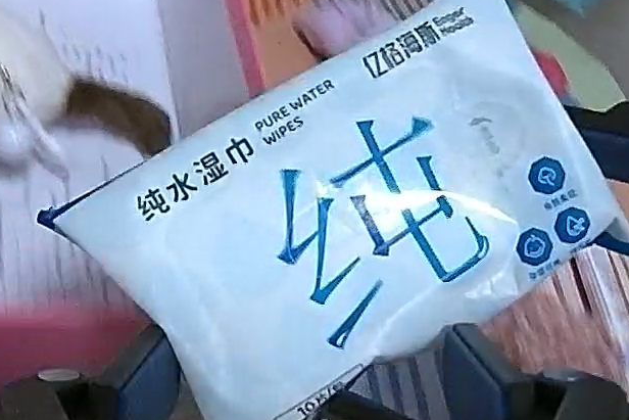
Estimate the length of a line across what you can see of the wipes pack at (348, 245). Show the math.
Actual size ≈ 6.4 cm
Edge pixels: (265, 94), (408, 352)
Apparent size = √((408 - 265)² + (352 - 94)²) = 295 px
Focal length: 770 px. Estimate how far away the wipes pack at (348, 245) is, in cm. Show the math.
Depth = focal length · actual size / apparent size = 770 · 6.4 / 295 = 16.7 cm
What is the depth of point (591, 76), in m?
0.625
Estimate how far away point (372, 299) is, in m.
0.160
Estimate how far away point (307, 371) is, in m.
0.155
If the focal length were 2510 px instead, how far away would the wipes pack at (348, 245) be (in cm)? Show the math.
Depth = focal length · actual size / apparent size = 2510 · 6.4 / 295 = 54.5 cm
